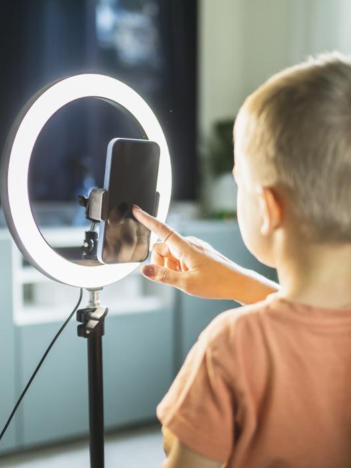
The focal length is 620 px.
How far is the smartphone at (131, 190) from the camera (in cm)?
79.2
